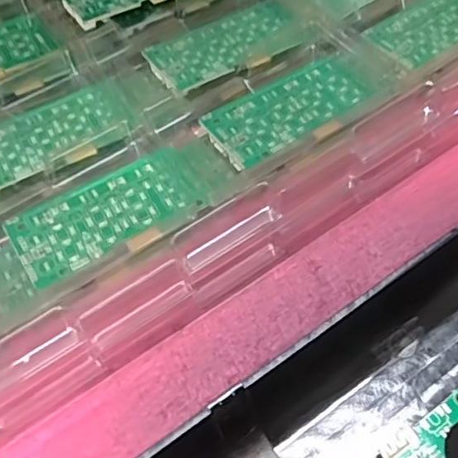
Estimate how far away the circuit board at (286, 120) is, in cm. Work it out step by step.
Endpoints: (216, 148), (353, 70)
Actual span ~ 8.6 cm
Apparent span = sqrt((353 - 216)**2 + (148 - 70)**2) = 158 px
Focal length ~ 580 px
Depth = focal length * actual span / apparent span = 580 * 8.6 / 158 = 31.6 cm
